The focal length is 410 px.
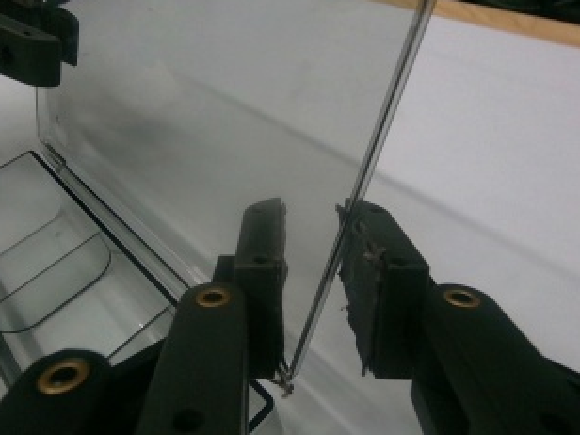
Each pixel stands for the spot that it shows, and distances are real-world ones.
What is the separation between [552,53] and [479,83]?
0.065m

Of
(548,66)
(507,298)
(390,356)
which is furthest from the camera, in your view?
(548,66)

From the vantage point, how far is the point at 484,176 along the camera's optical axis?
22.3cm

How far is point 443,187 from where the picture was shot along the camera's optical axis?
0.220m

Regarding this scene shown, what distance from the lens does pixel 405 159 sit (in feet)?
0.775

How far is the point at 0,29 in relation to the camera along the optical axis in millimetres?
158

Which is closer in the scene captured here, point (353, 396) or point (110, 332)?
point (353, 396)

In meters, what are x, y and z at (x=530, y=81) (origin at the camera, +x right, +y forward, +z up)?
(0.157, 0.273, 0.089)

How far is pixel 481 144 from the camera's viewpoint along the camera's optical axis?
0.239m

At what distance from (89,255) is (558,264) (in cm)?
22.5

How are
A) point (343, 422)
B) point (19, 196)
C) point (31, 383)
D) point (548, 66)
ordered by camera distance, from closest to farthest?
point (31, 383) → point (343, 422) → point (19, 196) → point (548, 66)

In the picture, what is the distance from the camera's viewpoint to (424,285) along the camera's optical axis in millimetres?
75

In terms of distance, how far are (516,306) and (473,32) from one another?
0.780ft

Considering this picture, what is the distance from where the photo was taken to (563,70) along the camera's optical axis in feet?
0.910

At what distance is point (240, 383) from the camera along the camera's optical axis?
5.3 cm

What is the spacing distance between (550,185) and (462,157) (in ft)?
0.148

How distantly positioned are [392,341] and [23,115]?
1.130 ft

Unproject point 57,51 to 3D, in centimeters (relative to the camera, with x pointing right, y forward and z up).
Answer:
(-10.0, 17.1, 7.1)

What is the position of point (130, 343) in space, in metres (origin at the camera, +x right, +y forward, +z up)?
(-0.069, 0.175, -0.055)

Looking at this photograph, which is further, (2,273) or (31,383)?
(2,273)

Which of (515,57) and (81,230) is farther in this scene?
(515,57)

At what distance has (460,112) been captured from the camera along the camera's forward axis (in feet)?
0.850

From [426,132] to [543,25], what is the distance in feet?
0.537
